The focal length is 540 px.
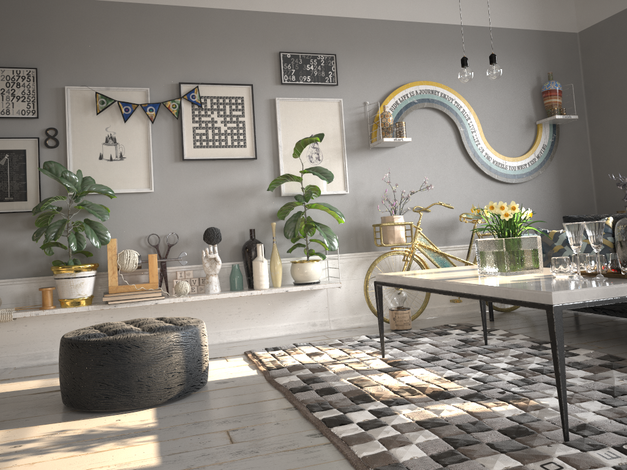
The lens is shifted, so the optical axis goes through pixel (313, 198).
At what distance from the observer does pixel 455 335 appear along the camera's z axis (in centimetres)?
368

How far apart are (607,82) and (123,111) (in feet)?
14.3

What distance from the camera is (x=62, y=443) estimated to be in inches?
83.3

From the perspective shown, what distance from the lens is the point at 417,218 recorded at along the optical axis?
4.71 metres

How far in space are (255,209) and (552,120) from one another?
2.88 m

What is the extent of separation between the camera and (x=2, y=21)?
385 centimetres

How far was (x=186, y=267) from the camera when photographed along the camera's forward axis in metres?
4.06

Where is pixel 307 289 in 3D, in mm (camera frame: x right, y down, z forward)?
(-43, 680, 4037)

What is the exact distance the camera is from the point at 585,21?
534cm

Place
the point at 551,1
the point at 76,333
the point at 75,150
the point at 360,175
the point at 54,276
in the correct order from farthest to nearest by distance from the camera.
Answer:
1. the point at 551,1
2. the point at 360,175
3. the point at 75,150
4. the point at 54,276
5. the point at 76,333

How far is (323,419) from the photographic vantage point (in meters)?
2.14

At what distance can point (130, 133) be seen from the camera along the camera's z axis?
403cm

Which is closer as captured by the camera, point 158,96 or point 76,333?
point 76,333

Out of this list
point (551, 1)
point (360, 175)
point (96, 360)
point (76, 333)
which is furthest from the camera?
point (551, 1)

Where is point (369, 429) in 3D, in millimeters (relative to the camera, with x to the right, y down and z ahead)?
(207, 857, 2000)

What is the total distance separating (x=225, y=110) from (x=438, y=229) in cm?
210

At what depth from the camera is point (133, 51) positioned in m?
4.11

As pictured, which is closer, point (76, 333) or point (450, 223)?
point (76, 333)

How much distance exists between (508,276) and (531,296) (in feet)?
1.94

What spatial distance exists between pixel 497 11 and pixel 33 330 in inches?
188

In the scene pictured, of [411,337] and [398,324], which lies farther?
[398,324]

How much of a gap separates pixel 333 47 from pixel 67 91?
7.01 ft

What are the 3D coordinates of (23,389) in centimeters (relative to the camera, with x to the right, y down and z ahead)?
(-162, 107, 304)
